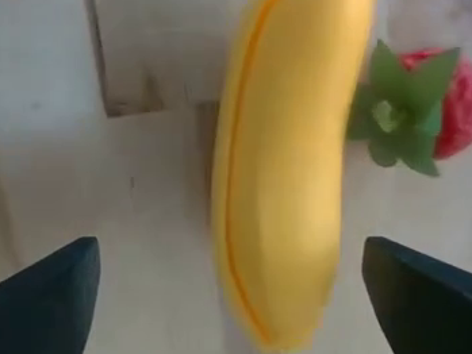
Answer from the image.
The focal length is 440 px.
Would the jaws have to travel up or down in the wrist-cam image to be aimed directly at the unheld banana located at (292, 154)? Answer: up
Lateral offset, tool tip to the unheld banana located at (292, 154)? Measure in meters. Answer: right by 0.01 m
